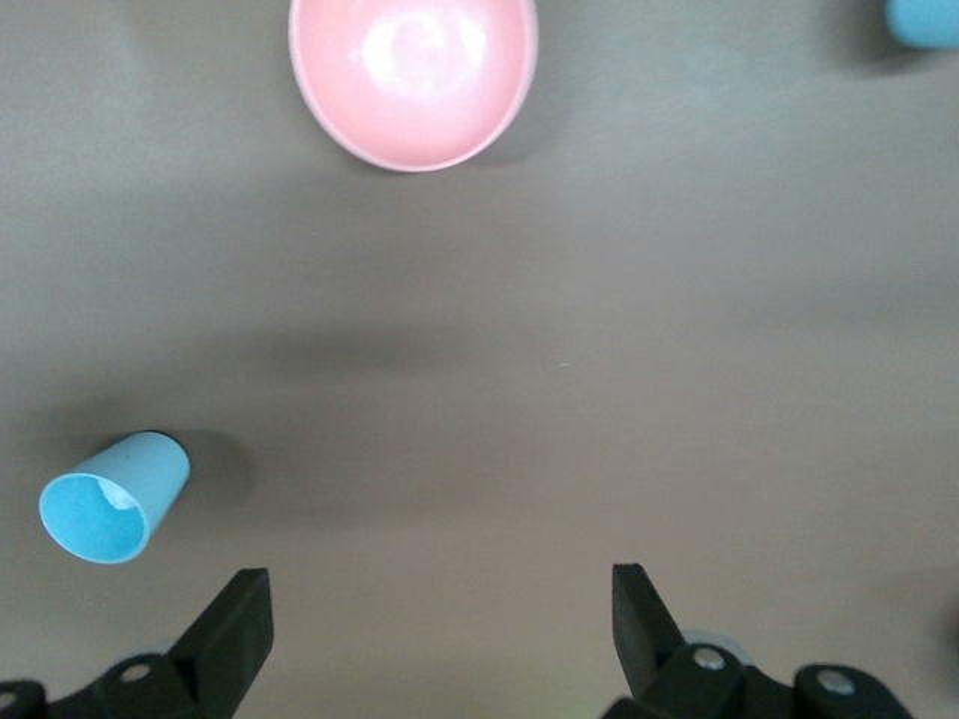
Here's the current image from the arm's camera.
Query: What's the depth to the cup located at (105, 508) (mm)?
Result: 447 millimeters
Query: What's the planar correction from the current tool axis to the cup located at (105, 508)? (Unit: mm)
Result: left 280 millimeters / down 87 millimeters
